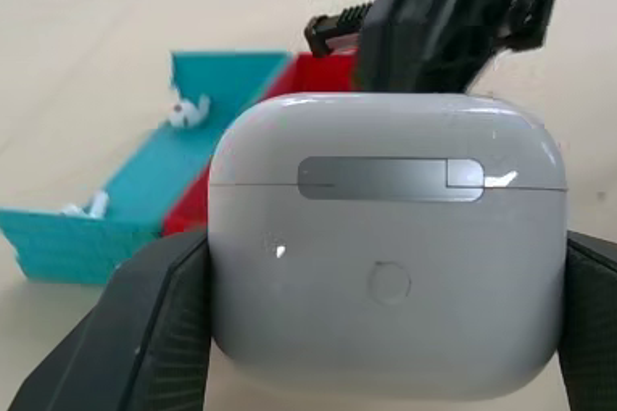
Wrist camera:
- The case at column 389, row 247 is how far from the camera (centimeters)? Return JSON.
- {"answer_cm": 8.8}
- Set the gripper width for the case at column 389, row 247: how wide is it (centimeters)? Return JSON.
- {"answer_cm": 5.2}
